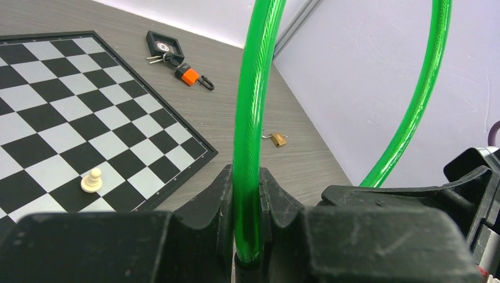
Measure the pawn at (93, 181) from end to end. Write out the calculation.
Physical size ≈ 2.9 cm
Opposite edges: (84, 191), (101, 173)
Size in pixels = √((101 - 84)² + (191 - 173)²) = 25 px
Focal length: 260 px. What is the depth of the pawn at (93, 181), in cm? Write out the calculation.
Depth = focal length × physical size / size in pixels = 260 × 2.9 / 25 = 30.2 cm
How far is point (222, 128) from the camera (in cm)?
52.8
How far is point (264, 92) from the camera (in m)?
0.105
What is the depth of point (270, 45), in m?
0.103
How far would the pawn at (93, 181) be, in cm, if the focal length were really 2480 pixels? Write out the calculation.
Depth = focal length × physical size / size in pixels = 2480 × 2.9 / 25 = 287.7 cm
